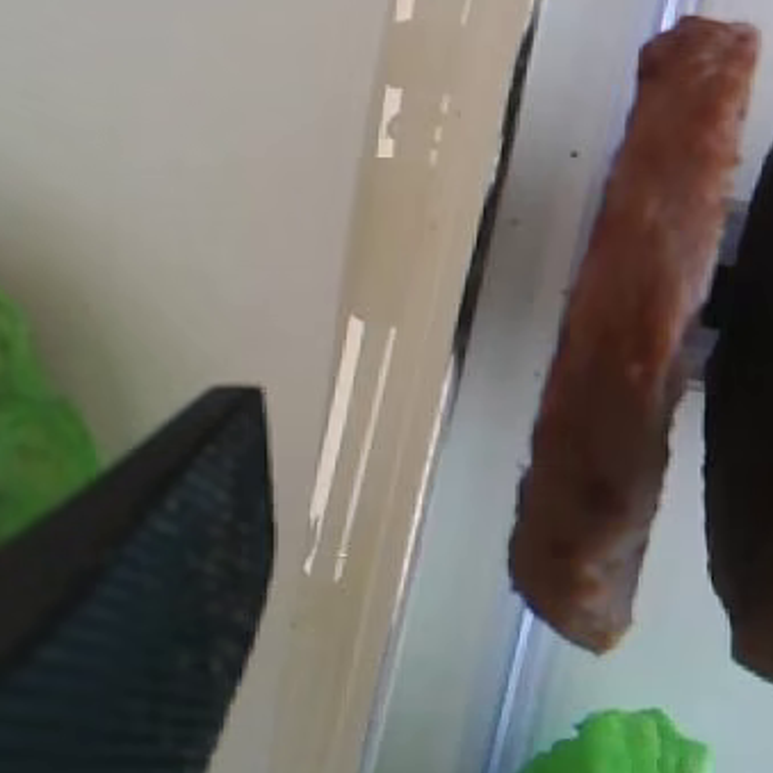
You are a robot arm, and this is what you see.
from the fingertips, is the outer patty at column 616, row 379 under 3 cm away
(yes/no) yes
